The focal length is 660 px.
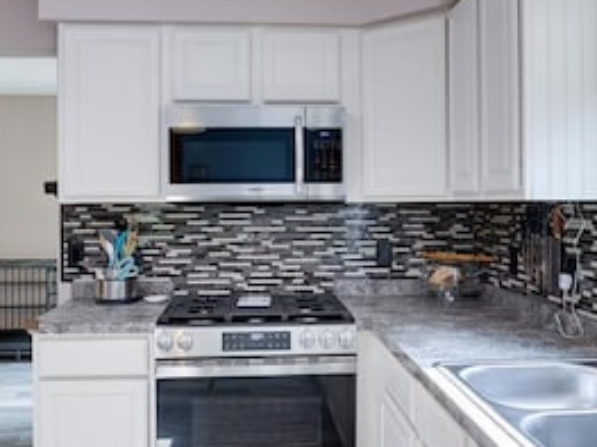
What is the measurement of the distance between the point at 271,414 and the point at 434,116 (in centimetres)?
140

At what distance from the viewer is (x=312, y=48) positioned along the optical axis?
292 cm

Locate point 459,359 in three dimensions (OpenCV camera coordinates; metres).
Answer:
(0.46, 0.39, 1.90)

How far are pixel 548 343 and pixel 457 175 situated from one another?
2.74 ft

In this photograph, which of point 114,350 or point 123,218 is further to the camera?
point 123,218

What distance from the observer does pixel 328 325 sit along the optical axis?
8.42 ft

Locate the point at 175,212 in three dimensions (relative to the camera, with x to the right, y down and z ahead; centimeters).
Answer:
(-59, -6, 319)

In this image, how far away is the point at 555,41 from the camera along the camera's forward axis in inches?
77.8

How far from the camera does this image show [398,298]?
3156 millimetres

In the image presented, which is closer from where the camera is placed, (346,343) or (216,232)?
(346,343)

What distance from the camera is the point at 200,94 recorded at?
9.50ft

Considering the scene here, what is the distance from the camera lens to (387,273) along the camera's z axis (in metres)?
3.23

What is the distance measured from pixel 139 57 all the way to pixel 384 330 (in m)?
1.57

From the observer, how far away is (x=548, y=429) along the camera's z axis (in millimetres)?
1415

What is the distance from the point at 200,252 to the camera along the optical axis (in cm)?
321

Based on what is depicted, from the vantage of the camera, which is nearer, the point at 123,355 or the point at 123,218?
the point at 123,355

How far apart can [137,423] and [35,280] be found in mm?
4183

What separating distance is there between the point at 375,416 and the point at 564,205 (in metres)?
1.05

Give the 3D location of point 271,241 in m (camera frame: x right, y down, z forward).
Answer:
(-0.13, 0.08, 3.22)

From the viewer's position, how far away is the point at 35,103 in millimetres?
6444

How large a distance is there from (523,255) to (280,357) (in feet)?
3.46
